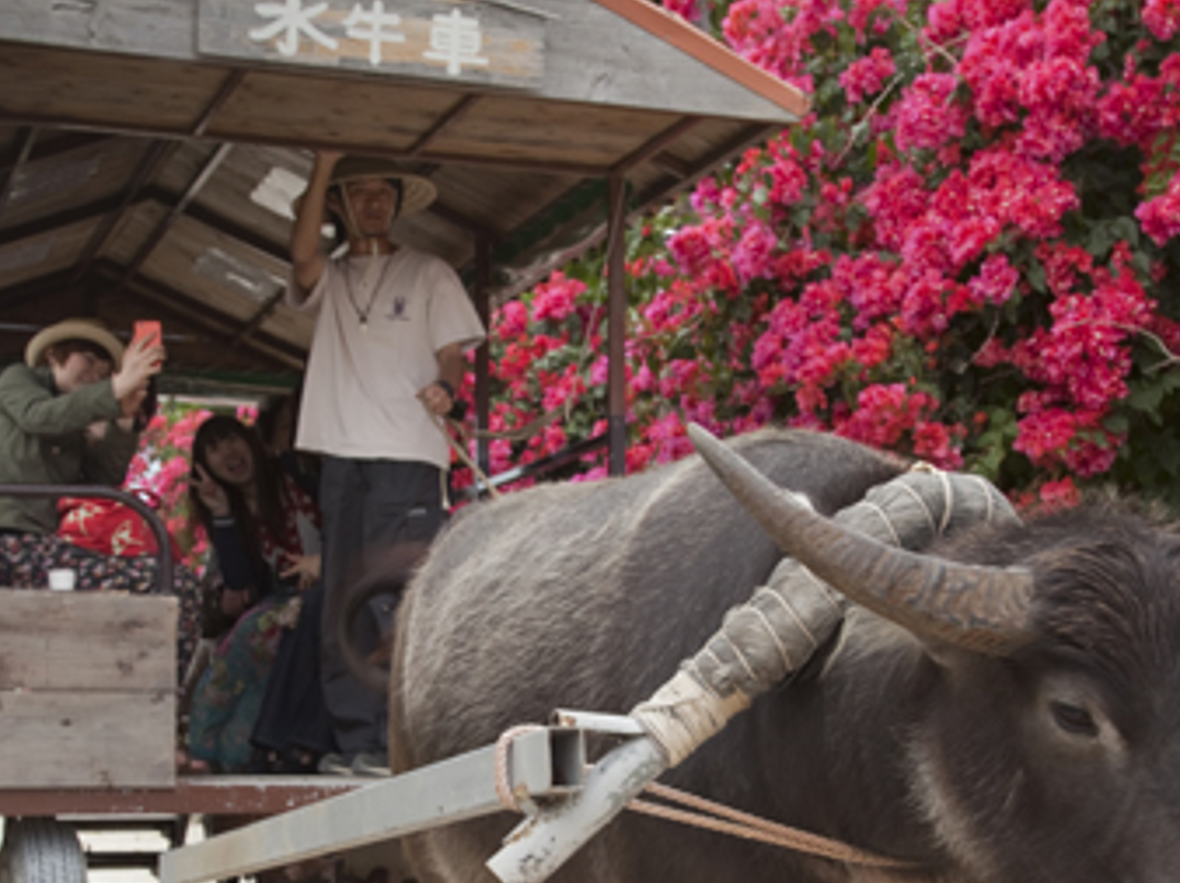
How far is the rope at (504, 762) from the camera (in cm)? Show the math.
Opposite edges: (520, 724), (520, 812)
Actual span: about 13.2 cm
Span in the image = 812 - 724 = 88 px
Focal length: about 1850 px
Distance = focal length * actual span / span in the image = 1850 * 13.2 / 88 = 277.5 cm
